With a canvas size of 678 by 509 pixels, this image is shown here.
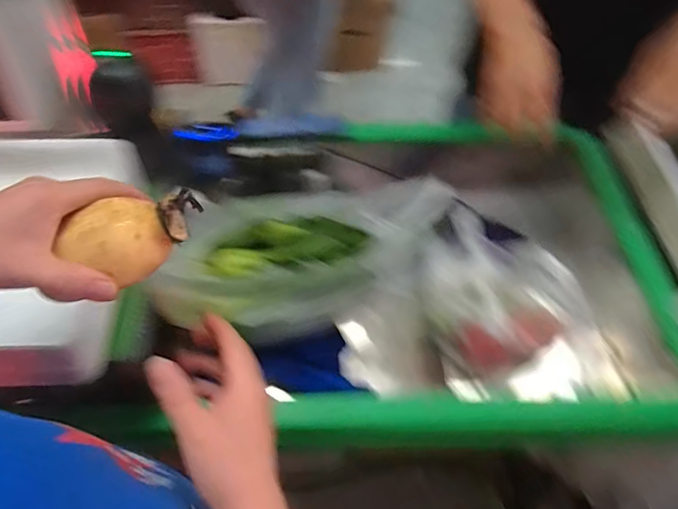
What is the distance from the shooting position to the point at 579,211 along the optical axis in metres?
1.176

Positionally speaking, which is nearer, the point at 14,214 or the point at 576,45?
the point at 14,214

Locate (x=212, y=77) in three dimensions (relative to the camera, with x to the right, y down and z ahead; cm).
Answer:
(-59.8, -83.0, 212.3)

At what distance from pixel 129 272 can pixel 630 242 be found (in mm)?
724

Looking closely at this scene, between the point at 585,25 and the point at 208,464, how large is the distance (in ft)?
3.049

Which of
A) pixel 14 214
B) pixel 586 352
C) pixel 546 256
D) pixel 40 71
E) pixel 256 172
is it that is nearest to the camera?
pixel 14 214

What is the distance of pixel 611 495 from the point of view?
2.686ft

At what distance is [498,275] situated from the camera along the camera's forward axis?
0.736 m

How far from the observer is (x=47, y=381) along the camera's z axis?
0.414m

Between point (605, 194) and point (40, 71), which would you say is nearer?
point (40, 71)

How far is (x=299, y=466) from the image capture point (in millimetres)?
1226

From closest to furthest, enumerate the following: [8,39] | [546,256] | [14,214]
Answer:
[14,214] → [8,39] → [546,256]

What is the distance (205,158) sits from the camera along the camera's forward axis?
0.670 metres

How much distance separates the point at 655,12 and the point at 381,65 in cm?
151.5

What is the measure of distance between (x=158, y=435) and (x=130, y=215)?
0.370 metres

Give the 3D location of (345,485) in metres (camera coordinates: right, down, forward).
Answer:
(0.013, 0.621, 1.247)

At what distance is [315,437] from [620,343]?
0.546 m

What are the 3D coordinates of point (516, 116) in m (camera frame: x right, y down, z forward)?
(0.252, -0.198, 0.691)

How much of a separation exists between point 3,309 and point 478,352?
0.647m

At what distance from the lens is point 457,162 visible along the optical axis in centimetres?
93.3

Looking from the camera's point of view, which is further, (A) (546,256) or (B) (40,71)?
(A) (546,256)

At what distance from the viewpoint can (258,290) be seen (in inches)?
21.36

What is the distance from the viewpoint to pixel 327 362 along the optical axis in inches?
24.02
